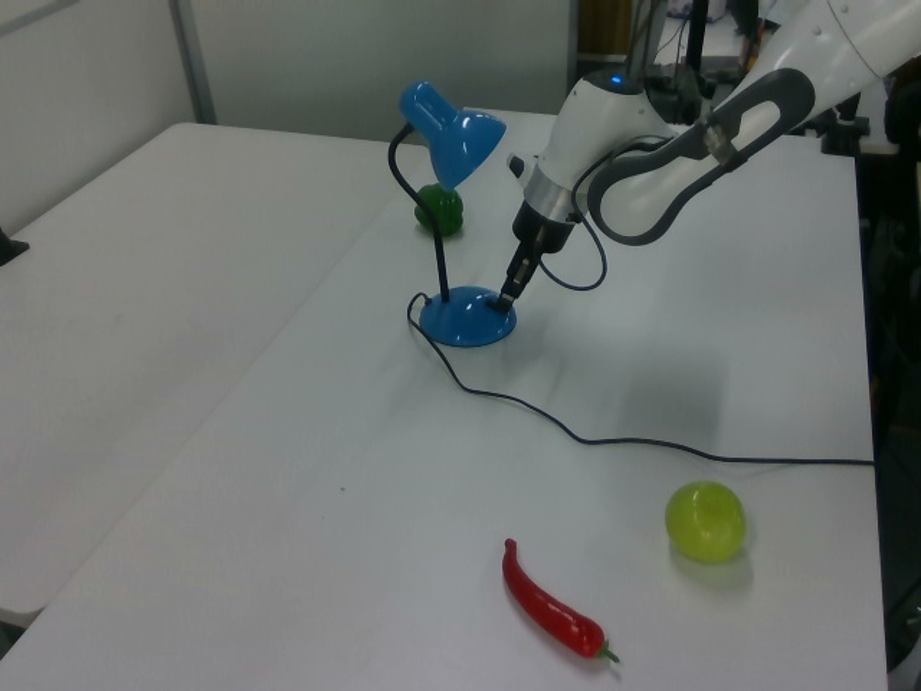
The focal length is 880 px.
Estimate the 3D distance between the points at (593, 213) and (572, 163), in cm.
8.4
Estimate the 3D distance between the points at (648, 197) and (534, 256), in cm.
22.5
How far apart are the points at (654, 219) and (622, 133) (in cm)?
13.1
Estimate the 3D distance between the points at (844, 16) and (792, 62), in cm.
6.1
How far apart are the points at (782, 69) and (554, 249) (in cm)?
36.1
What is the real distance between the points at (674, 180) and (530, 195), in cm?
21.6
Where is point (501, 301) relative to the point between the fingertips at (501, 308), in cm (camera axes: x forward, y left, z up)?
-2.3, 0.1, 0.9
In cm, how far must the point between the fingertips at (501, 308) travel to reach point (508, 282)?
10.4
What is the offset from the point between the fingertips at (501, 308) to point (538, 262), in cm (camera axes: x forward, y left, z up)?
-7.9, -4.6, 5.8
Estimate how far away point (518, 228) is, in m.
1.134
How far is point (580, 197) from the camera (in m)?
1.074
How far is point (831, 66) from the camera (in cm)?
87.1
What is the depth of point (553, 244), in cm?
112.6
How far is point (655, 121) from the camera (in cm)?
101.8
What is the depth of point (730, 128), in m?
0.898
